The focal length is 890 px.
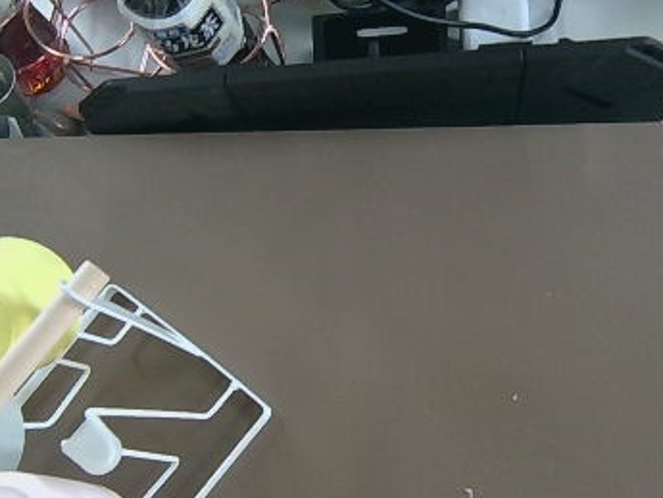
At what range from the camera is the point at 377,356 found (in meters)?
0.548

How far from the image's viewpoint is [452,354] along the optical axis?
542mm

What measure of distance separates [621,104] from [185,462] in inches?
14.40

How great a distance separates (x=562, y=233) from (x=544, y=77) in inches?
3.96

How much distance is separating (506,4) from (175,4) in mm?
267

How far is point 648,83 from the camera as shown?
56.8 cm

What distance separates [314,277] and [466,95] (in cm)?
15.5

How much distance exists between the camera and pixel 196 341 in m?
0.565

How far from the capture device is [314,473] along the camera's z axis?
53.4 cm

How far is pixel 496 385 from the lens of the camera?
533mm

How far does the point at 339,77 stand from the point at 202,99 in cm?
9.1

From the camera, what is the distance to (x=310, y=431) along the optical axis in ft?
1.776

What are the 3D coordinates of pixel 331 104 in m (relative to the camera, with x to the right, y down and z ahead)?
(0.000, -0.094, 0.587)

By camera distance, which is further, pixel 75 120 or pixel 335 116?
pixel 75 120

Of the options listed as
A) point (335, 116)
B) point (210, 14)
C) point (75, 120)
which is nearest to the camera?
point (210, 14)

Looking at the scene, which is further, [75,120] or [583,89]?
[75,120]

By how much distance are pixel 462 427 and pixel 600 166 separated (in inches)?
7.40

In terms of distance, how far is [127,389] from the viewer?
0.563m

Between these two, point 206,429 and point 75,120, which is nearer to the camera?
point 206,429

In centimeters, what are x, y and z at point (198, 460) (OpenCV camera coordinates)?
(-8.0, 12.8, 54.5)

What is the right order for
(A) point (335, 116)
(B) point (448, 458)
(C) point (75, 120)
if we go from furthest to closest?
1. (C) point (75, 120)
2. (A) point (335, 116)
3. (B) point (448, 458)

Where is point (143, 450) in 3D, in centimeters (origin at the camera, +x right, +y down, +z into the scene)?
(-11.5, 12.3, 55.2)

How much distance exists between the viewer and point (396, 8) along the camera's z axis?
626mm
